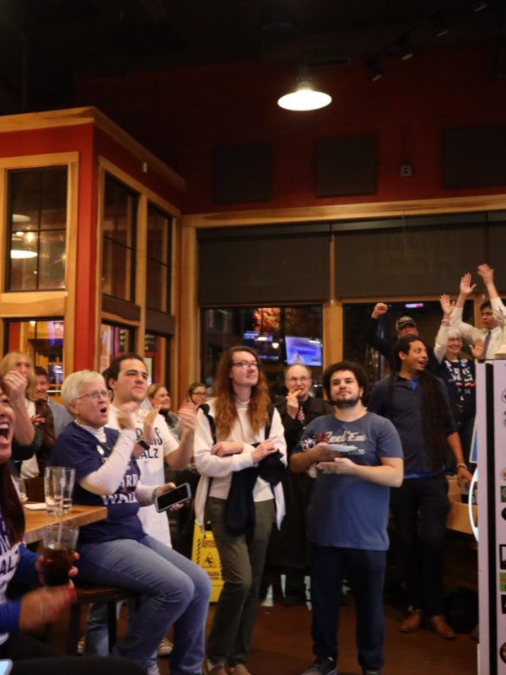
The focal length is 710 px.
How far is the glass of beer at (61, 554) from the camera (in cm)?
201.4
